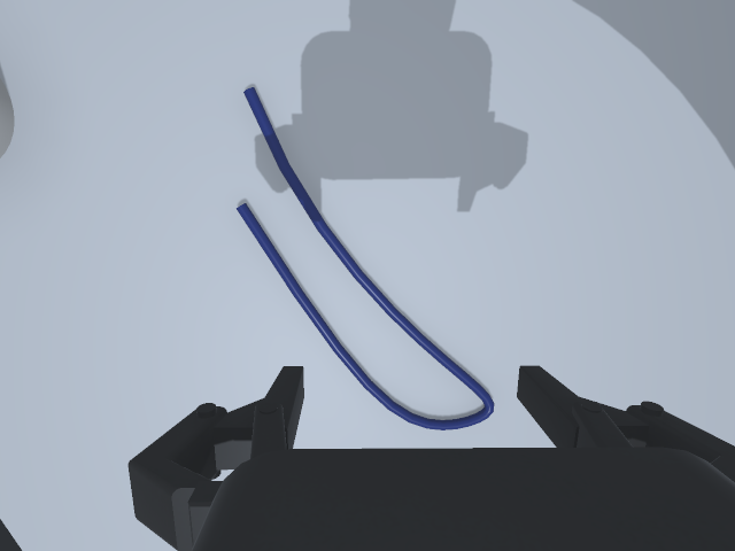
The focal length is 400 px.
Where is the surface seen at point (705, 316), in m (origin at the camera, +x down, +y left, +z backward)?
(0.024, -0.205, -0.251)

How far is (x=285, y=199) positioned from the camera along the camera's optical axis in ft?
0.71

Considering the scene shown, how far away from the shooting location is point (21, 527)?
24.7 cm

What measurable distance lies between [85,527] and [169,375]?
121 mm

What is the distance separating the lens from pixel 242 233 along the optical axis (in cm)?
21.8

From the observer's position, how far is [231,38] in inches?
7.72

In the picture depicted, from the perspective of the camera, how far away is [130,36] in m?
0.19

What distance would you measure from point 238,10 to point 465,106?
122 millimetres

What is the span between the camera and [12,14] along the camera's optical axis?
0.610 feet

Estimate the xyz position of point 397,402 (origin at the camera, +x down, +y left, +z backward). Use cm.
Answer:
(7.8, -1.8, -24.8)

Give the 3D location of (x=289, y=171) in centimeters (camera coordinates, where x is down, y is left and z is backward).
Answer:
(-5.4, 4.1, -20.7)

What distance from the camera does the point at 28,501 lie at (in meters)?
0.24

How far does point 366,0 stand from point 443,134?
7.5cm

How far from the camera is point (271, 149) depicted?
204mm

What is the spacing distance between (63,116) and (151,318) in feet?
0.37

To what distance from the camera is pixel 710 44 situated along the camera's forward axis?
215 millimetres
